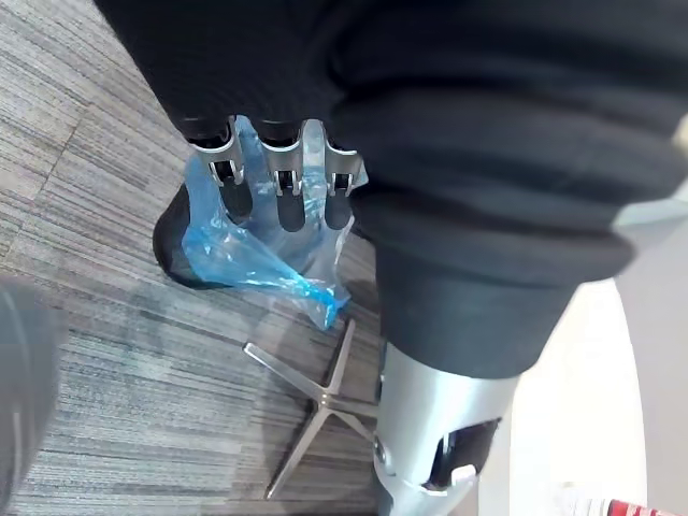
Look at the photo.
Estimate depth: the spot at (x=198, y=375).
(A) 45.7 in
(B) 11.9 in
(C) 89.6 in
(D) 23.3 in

(D)

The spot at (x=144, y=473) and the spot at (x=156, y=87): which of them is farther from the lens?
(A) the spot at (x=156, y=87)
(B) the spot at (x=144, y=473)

(B)

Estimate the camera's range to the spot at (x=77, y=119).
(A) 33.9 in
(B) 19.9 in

(B)

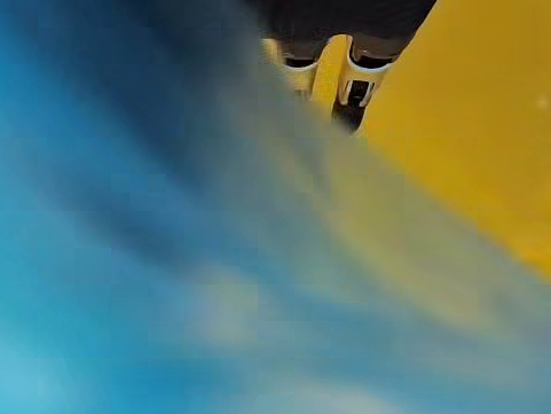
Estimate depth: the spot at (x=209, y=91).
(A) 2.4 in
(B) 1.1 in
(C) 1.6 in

(A)

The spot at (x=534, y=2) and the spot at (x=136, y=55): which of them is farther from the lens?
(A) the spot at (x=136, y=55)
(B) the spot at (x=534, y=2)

(B)

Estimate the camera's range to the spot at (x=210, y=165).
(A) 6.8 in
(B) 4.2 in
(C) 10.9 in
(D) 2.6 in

(D)

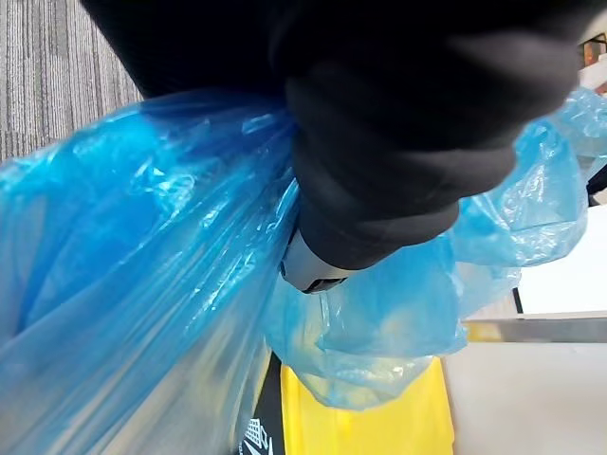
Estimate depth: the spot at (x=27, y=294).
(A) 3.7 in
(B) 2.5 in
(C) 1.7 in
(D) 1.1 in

(A)

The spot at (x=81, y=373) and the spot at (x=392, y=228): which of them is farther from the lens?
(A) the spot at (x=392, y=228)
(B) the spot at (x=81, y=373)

(B)

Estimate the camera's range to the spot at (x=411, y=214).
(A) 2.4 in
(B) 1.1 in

(A)

